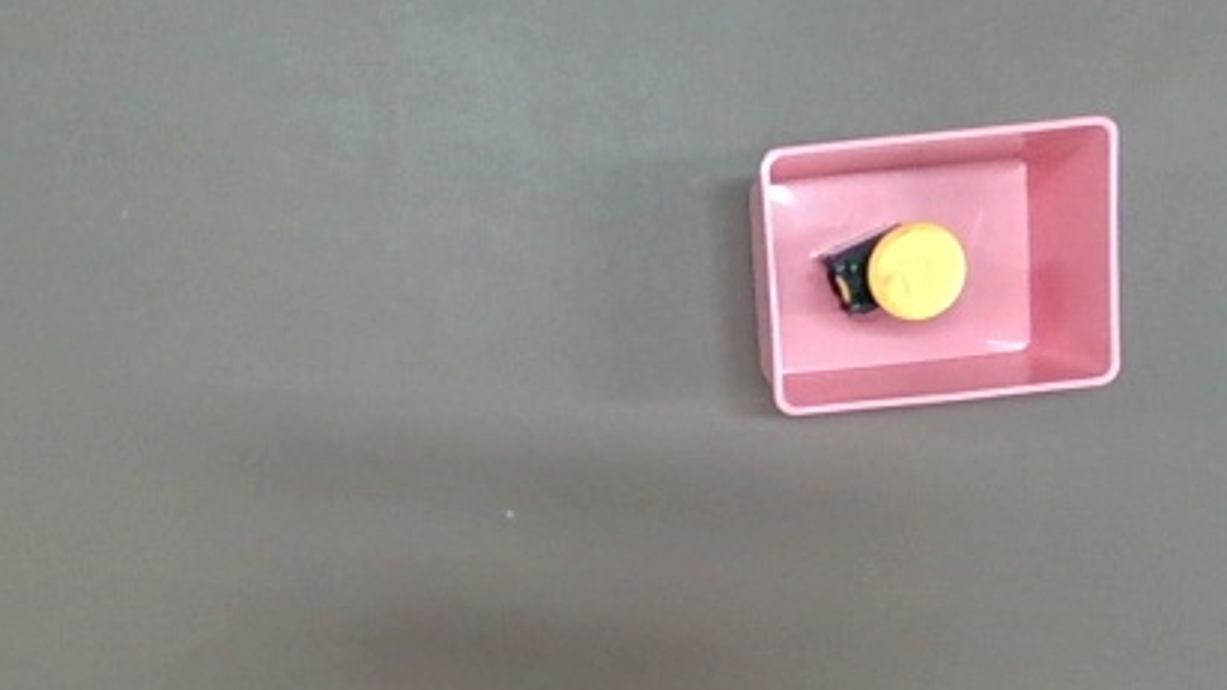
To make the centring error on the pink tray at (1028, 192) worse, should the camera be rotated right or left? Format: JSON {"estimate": "left"}
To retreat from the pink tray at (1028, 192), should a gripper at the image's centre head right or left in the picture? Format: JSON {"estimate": "left"}
